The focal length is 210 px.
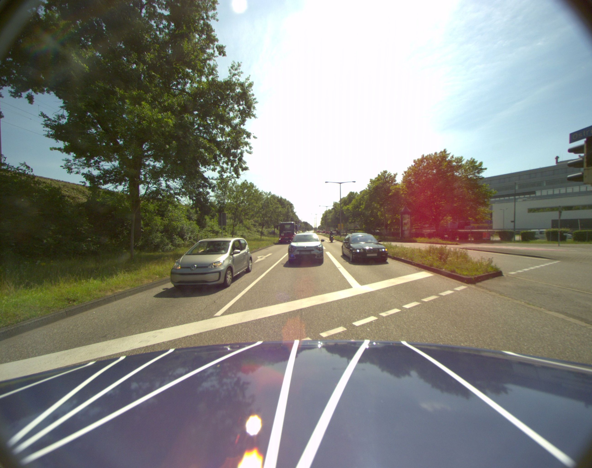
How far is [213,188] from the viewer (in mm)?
14495

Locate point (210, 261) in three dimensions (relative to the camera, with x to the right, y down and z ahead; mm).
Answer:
(-2544, 731, 6109)

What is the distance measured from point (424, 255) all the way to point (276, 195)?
1818 inches

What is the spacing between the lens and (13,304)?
186 inches

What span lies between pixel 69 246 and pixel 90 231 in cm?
358

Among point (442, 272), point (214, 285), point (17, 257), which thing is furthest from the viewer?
point (17, 257)

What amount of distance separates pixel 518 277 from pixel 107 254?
1894cm

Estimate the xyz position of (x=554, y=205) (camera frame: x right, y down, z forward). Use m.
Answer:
(79.86, -9.68, 64.53)

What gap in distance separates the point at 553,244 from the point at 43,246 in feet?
127

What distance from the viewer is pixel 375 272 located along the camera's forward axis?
8177 millimetres

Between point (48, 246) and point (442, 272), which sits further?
point (48, 246)

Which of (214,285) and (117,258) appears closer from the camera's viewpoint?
(214,285)

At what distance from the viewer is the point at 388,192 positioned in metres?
38.0

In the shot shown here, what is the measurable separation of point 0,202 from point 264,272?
1250 cm

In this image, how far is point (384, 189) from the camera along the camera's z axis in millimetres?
37792

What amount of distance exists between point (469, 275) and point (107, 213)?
2295 centimetres

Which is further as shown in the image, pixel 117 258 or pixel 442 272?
pixel 117 258

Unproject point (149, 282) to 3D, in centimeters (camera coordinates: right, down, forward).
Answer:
(-497, 154, 698)

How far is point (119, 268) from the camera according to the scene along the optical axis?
29.1 ft

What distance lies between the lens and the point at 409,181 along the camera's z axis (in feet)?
127

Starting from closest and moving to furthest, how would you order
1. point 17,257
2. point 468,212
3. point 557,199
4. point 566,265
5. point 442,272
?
point 442,272 → point 17,257 → point 566,265 → point 468,212 → point 557,199

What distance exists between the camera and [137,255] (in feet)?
44.9

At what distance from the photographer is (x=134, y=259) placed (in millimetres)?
11225
